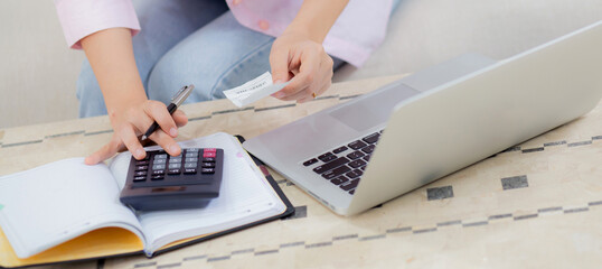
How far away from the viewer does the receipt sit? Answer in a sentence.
Looking through the camera, the receipt is about 109.2 centimetres away.
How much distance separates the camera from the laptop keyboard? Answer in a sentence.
In camera coordinates, the laptop keyboard has a depth of 110.6 centimetres.
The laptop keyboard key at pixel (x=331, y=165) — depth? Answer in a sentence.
The laptop keyboard key at pixel (x=331, y=165) appears at a camera distance of 110.9 centimetres.
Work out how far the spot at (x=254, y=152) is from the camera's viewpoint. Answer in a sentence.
The distance from the camera to the spot at (x=254, y=152) is 117.9 centimetres.
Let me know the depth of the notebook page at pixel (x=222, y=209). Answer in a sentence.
The distance between the lens and the notebook page at pixel (x=222, y=209) is 106.9 centimetres.
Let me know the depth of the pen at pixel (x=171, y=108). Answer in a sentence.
The pen at pixel (x=171, y=108) sits 119.6 centimetres from the camera.
